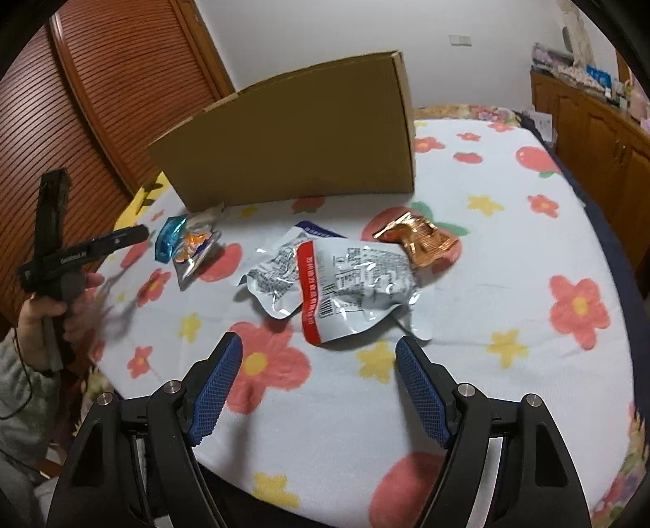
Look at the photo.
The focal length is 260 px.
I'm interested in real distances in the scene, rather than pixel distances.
Now find how far the point at <436, 292> is from the point at <229, 379>.

12 centimeters

Who's closer to the camera, the point at <436, 292> or the point at <362, 182>?

The point at <436, 292>

Seen from the camera, which is farther off, the point at <506, 107> or the point at <229, 379>?

The point at <506, 107>

